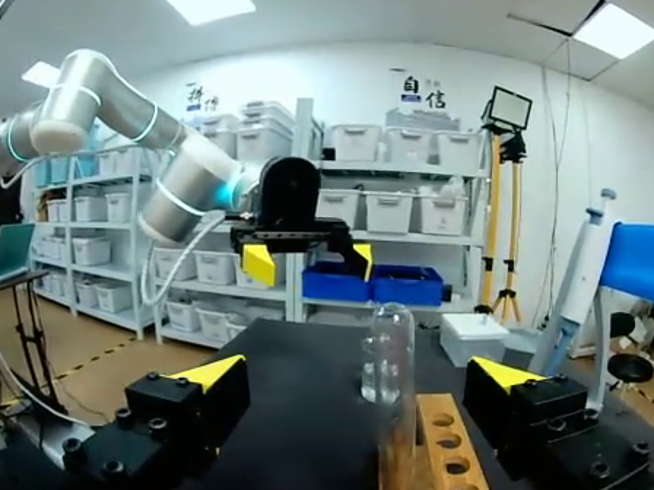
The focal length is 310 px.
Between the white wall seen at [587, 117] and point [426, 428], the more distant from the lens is the white wall seen at [587, 117].
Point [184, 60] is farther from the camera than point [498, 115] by 1.14 metres.
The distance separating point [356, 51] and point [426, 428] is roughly 2.77 metres.
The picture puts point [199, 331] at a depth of 2.18 metres.
